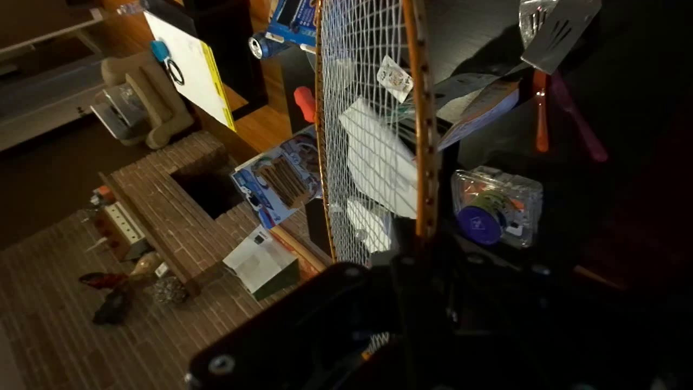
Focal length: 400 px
**Question:** What's the distance between pixel (175, 54) and pixel (128, 294) in meters? Round it. Leave out the unit.
**Answer:** 2.2

**Question:** Camera distance of pixel (188, 351) in meters? Round it. Leave out the unit.
**Answer:** 3.4

**Question:** How far off is pixel (272, 272) from whoever took this picture in meters? Round it. Leave out the unit.
**Answer:** 3.4

**Question:** From where this photo was taken, how far away is pixel (177, 365) in meters? Round it. Leave out the unit.
**Answer:** 3.3

